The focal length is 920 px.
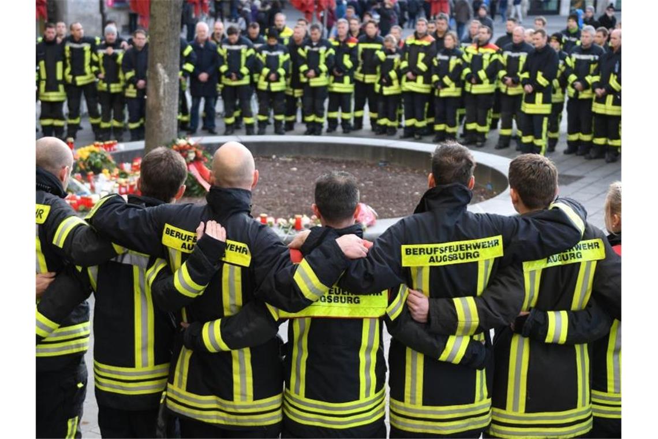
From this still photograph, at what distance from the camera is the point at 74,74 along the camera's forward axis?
48.7 feet

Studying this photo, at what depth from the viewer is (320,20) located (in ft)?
90.8

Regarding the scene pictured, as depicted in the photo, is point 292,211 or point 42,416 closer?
point 42,416

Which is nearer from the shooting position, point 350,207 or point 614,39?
point 350,207

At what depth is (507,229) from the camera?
3.92 m

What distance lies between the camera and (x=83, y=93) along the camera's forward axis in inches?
663

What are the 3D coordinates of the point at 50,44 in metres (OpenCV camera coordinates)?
(-4.46, -2.79, 14.80)

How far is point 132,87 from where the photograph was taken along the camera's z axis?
575 inches

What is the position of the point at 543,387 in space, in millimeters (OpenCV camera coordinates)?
(941, 738, 4059)

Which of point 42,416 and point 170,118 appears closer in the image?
point 42,416

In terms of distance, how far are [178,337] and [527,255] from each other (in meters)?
1.58

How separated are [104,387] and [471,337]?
1707mm

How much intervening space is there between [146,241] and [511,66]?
1064 centimetres

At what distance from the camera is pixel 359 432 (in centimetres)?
395

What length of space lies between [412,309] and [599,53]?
1048 centimetres

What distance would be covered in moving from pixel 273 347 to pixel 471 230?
1.00 metres

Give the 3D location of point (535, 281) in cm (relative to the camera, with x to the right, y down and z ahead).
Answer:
(90, 27, 402)

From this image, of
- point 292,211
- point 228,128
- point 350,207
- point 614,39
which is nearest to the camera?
point 350,207

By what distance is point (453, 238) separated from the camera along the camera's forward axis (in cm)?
388

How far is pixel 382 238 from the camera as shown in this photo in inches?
152

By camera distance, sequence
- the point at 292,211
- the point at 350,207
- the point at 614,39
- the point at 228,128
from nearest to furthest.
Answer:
the point at 350,207
the point at 292,211
the point at 614,39
the point at 228,128

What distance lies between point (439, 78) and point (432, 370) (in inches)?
428

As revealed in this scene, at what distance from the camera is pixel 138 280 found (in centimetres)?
420
